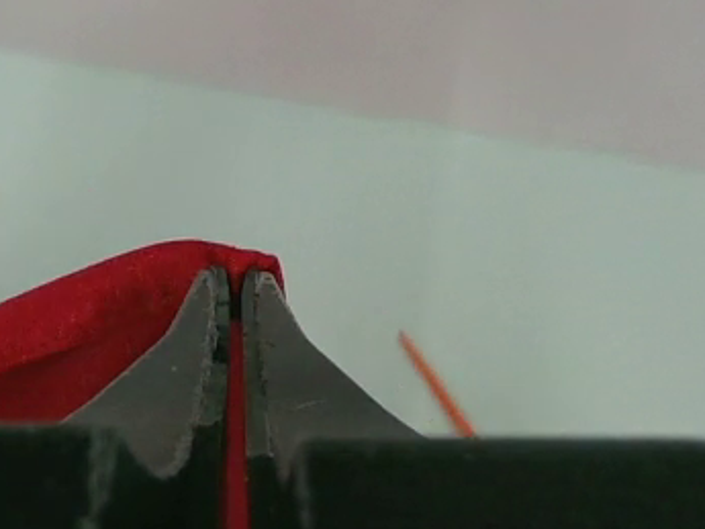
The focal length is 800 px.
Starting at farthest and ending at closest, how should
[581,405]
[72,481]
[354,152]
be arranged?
[354,152] → [581,405] → [72,481]

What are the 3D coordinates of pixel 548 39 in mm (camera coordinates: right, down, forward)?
(139, -161, 582)

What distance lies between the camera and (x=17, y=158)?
61.4 centimetres

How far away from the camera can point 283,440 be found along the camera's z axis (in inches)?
2.98

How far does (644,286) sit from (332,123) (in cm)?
26.0

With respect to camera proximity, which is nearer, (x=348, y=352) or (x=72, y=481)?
(x=72, y=481)

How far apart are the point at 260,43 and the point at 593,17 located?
0.249m

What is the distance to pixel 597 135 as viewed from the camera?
0.647m

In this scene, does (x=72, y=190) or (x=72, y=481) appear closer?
(x=72, y=481)

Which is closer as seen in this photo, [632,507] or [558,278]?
[632,507]

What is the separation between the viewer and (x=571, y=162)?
2.108 feet

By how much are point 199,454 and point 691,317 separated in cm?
57.6

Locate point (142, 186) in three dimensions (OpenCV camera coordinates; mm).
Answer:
(-165, -60, 609)

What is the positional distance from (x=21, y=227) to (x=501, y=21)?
0.388 metres

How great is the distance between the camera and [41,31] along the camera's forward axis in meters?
0.656

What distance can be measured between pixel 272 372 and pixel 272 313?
23mm

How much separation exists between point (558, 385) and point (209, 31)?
0.374 metres

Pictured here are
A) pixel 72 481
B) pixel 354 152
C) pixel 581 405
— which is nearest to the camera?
pixel 72 481

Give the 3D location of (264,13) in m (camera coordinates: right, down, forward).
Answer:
(-0.068, -0.194, 0.601)

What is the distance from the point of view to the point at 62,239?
0.584 meters

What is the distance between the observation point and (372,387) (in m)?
0.551

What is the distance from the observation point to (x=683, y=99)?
0.614 metres

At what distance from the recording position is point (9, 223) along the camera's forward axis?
1.927 ft
